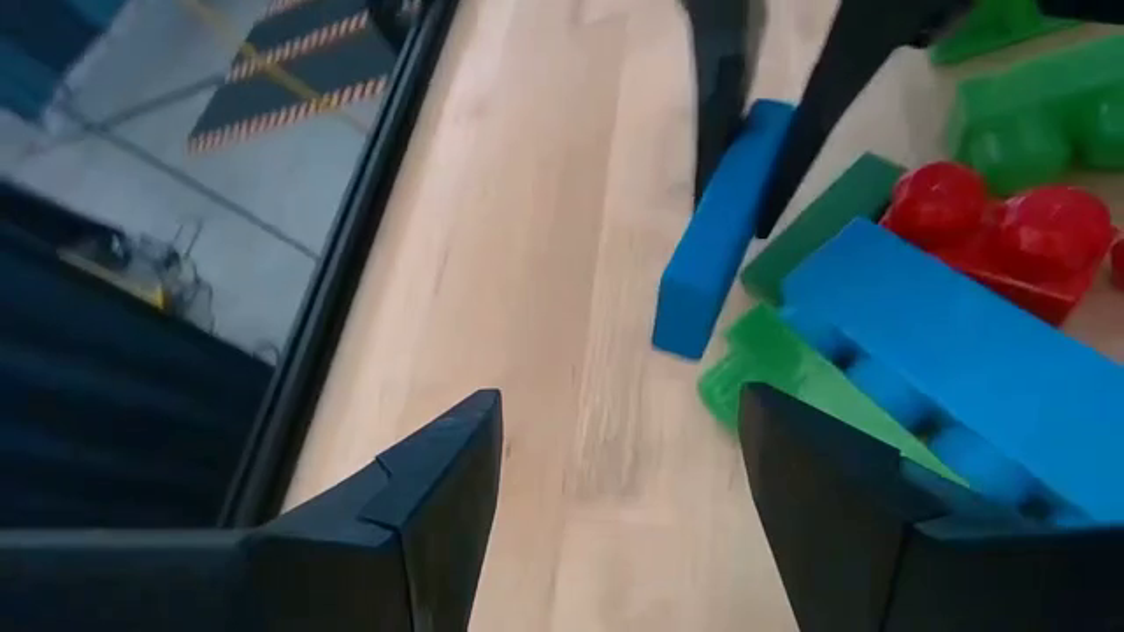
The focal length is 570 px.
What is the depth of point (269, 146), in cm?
248.9
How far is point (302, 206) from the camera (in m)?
2.13
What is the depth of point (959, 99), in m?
0.21
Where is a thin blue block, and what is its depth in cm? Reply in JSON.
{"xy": [699, 271], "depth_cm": 14.0}
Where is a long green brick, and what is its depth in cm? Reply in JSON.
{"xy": [856, 195], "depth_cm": 22.3}
